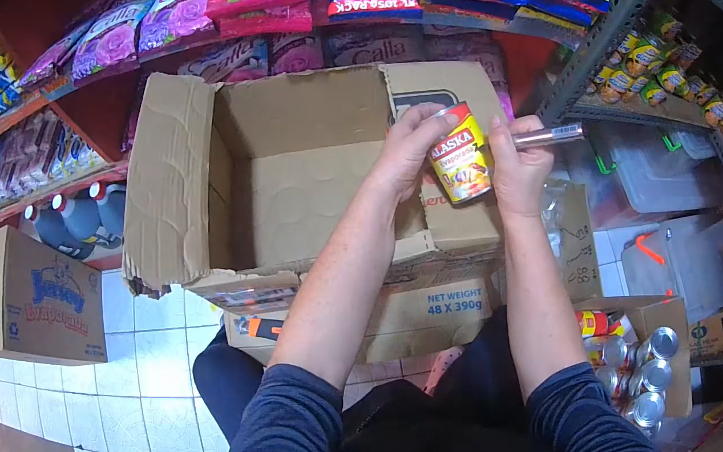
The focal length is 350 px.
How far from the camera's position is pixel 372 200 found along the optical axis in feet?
1.16

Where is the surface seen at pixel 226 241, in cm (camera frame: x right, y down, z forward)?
(-23.1, 2.3, 56.3)

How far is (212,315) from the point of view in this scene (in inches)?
37.33

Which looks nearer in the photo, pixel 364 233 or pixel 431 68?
pixel 364 233

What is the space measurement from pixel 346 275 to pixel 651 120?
2.580ft

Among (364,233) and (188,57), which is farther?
(188,57)

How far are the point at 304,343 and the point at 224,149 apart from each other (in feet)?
1.47

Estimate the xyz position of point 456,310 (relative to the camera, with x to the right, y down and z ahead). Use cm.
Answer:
(15.8, 14.2, 55.9)

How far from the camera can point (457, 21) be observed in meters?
0.43

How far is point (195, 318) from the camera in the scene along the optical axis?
0.92 metres

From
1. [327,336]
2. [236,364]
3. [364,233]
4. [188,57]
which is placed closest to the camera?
[327,336]

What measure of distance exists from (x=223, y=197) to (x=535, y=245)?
0.49 meters

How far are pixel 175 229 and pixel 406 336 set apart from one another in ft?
1.26

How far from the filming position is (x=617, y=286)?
0.97 metres

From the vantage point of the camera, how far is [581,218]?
846 millimetres

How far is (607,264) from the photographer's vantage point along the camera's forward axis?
39.28 inches

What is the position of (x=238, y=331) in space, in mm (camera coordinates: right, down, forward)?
(-208, 171, 537)

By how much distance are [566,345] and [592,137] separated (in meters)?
0.89

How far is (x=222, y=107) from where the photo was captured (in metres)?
0.52

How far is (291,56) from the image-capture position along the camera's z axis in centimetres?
59.2

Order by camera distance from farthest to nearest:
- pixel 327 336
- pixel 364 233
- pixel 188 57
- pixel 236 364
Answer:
1. pixel 188 57
2. pixel 236 364
3. pixel 364 233
4. pixel 327 336

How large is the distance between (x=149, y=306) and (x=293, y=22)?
927mm
